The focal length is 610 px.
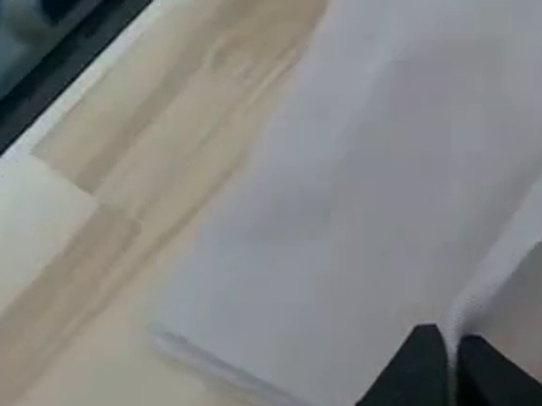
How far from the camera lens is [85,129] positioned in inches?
8.12

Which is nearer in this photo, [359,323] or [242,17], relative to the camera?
[359,323]

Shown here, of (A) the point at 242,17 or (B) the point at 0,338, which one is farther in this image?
(A) the point at 242,17

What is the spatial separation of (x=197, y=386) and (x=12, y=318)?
56 mm

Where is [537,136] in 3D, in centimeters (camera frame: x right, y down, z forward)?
(8.1, -2.1, 17.8)

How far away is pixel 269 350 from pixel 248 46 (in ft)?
0.328

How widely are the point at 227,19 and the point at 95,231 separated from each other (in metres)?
0.082

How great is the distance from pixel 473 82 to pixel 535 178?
0.123 ft

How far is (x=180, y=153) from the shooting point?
0.198m

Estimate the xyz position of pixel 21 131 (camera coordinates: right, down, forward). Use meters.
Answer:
(-0.075, -0.022, 0.210)

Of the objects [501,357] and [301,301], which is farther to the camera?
[301,301]

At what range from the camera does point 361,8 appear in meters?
0.208

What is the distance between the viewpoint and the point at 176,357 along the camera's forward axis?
0.173 meters

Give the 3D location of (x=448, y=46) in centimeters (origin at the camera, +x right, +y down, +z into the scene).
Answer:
(5.8, -5.1, 19.6)

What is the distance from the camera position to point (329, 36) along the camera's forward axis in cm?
20.6

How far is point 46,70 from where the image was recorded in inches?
8.55

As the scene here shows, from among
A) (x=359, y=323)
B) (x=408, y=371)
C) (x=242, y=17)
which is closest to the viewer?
(x=408, y=371)

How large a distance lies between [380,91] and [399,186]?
33 mm

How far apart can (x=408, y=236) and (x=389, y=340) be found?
0.031 metres

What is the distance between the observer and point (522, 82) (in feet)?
0.610

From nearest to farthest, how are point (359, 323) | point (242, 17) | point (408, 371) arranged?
point (408, 371) < point (359, 323) < point (242, 17)

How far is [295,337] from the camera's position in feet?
0.555

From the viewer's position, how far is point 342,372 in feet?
0.535
